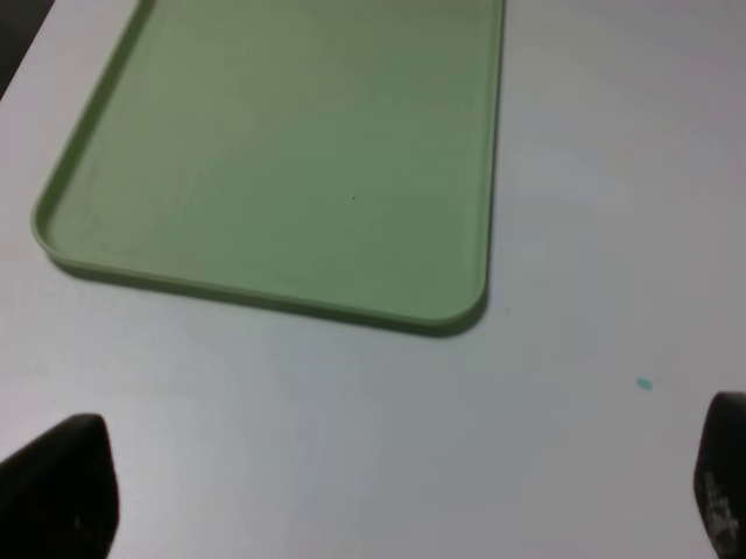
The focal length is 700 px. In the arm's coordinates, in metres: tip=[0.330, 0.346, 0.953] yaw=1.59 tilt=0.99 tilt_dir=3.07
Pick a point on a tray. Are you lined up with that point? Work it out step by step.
Tray: at (293, 153)
Where the gripper would land, going straight down: below the picture
Offset right in the picture ≈ -0.027 m
Offset up in the picture ≈ 0.285 m
Picture right, in the arm's axes = (cos(yaw), sin(yaw)) = (cos(1.59), sin(1.59)) = (-0.019, 1.000)
Picture up, in the arm's axes = (-sin(yaw), cos(yaw)) = (-1.000, -0.019)
Move = offset right × picture right + offset up × picture up = -0.027 × (-0.019, 1.000) + 0.285 × (-1.000, -0.019) = (-0.284, -0.032) m
New position = tip + move = (0.330, 0.346) + (-0.284, -0.032) = (0.046, 0.314) m
Length of the move = √((-0.284)² + (-0.032)²) = 0.286 m
Lined up (within 0.02 m)? 0.286 ≥ 0.02, so no
